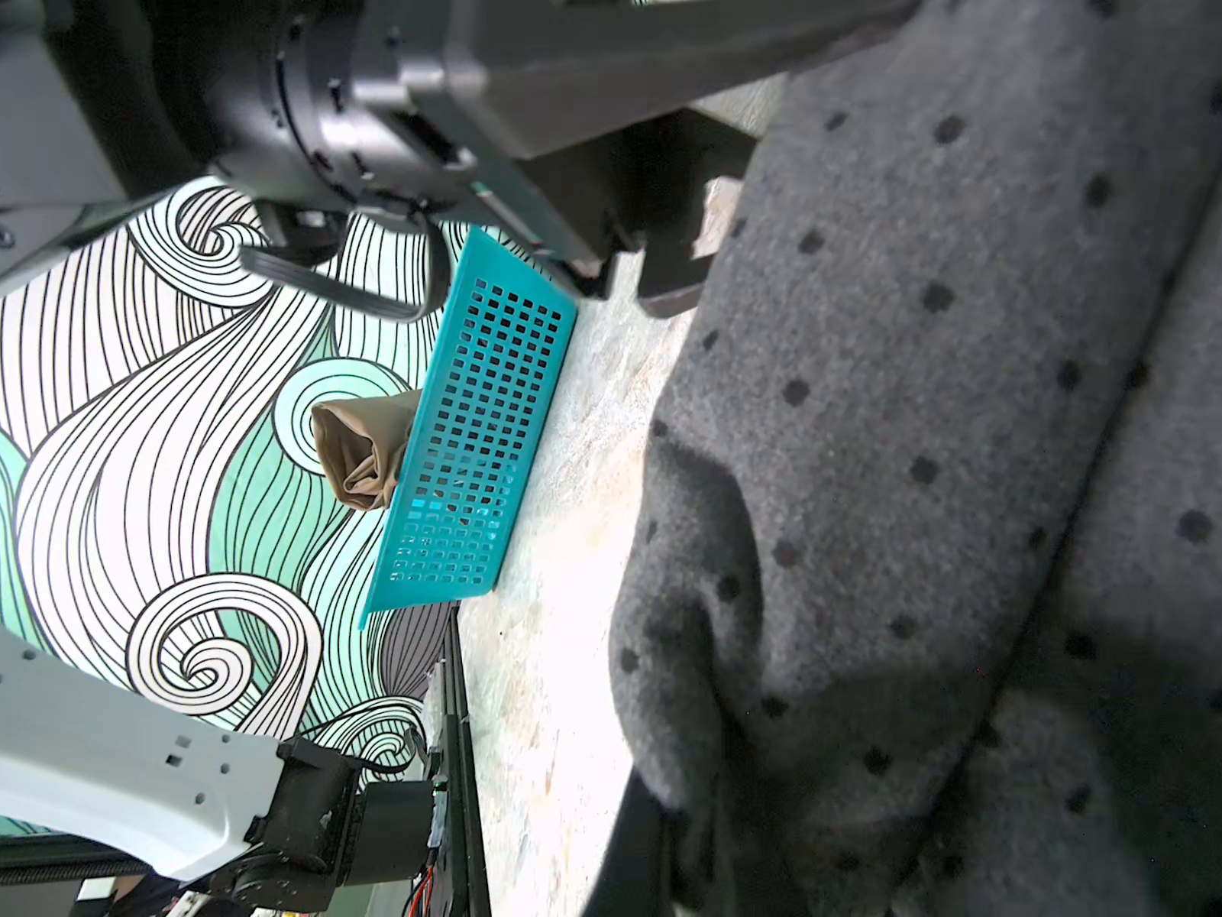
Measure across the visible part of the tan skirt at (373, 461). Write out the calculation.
Physical size ≈ 8.3 cm
Opposite edges: (365, 398), (379, 508)
Apparent size = √((379 − 365)² + (508 − 398)²) = 111 px
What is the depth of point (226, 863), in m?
0.325
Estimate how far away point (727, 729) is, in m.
0.079
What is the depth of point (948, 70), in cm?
7.0
